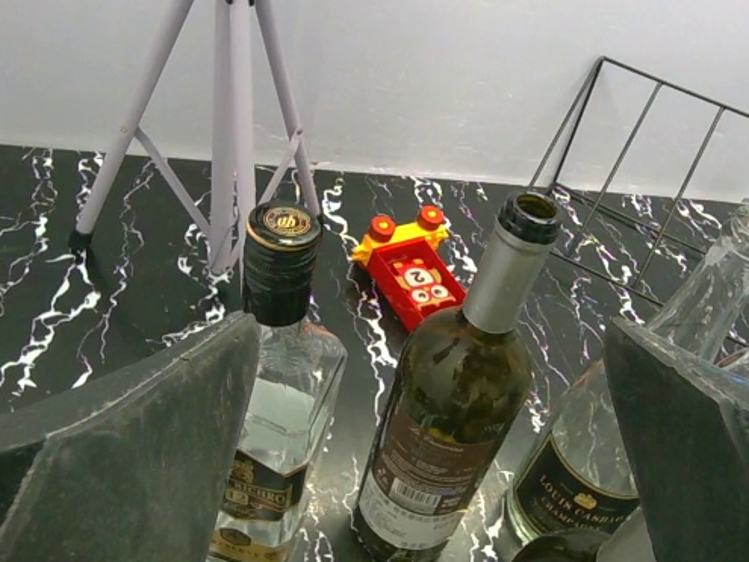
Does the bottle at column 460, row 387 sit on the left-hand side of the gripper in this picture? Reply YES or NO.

NO.

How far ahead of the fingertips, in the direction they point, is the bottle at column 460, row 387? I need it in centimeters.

It's 6.3 cm.

